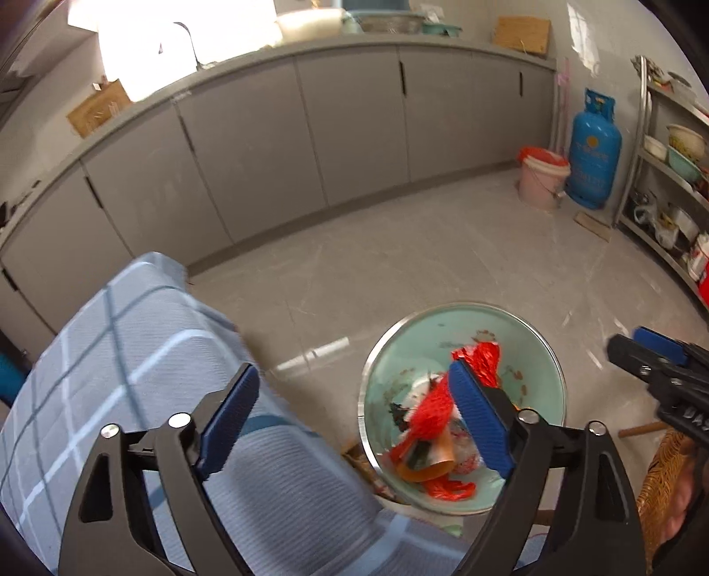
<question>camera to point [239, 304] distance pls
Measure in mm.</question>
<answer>920 millimetres</answer>
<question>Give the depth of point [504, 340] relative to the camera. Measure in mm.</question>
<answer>289 millimetres</answer>
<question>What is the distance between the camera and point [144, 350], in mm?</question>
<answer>189 millimetres</answer>
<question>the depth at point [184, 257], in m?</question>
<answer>0.979 metres</answer>
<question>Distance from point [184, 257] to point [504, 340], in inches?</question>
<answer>44.7 inches</answer>
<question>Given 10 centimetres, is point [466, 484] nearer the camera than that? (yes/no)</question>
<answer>No</answer>
